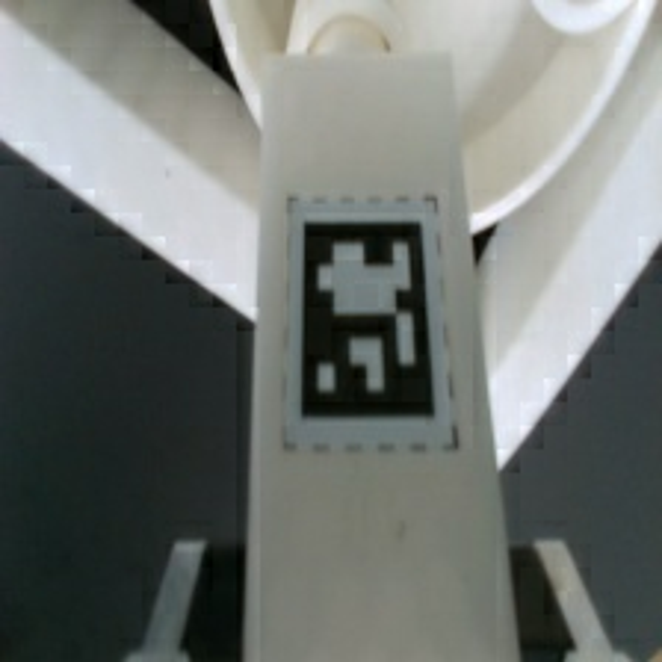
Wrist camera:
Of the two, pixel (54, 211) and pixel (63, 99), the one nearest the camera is pixel (63, 99).
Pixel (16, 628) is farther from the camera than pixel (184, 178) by 14.5 cm.
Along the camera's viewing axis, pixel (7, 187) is 16.0 cm out.
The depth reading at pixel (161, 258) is 17.0 cm.
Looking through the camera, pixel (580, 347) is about 14.0 cm away.
